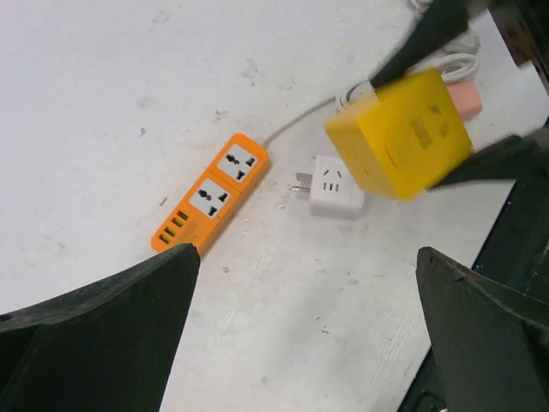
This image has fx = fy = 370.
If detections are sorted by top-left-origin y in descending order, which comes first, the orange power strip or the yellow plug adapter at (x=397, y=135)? the orange power strip
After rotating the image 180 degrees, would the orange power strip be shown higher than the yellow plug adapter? yes
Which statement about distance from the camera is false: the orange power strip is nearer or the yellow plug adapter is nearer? the orange power strip is nearer
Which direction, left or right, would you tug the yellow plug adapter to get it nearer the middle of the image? left
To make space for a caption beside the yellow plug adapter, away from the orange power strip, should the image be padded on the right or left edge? right
